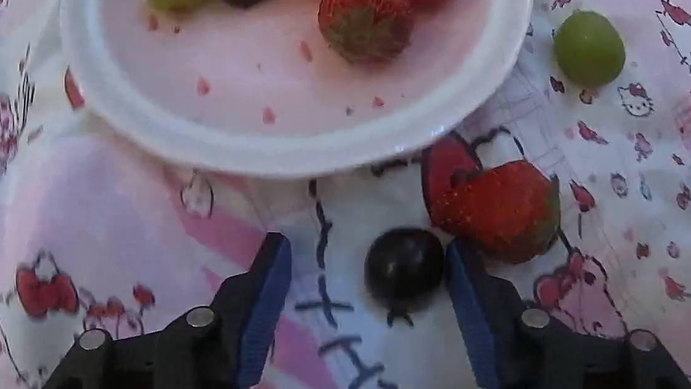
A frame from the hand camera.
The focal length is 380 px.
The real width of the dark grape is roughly 3 centimeters.
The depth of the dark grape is 11 centimeters.
